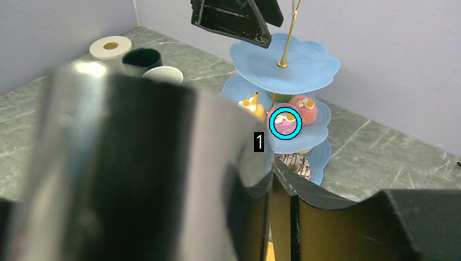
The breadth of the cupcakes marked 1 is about 54 mm.
